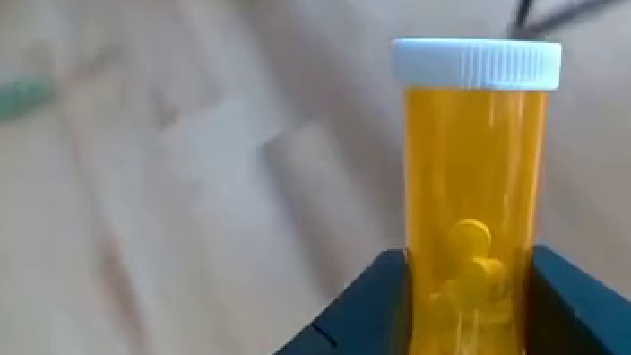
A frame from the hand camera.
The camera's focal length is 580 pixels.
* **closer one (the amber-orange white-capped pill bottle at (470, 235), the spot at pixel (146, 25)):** the amber-orange white-capped pill bottle at (470, 235)
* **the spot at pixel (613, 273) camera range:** 30.5 cm
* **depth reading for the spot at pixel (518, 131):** 8.7 cm
